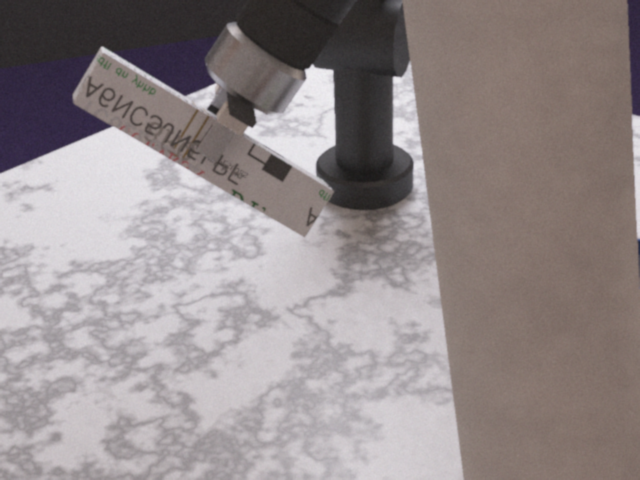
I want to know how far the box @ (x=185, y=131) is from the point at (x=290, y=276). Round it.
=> Roughly 34 centimetres.
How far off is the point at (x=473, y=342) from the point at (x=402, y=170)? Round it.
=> Roughly 86 centimetres.
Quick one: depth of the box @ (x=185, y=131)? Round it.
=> Roughly 80 centimetres.
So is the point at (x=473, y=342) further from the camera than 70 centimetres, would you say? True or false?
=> False.
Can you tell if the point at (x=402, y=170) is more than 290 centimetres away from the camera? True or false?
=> False.
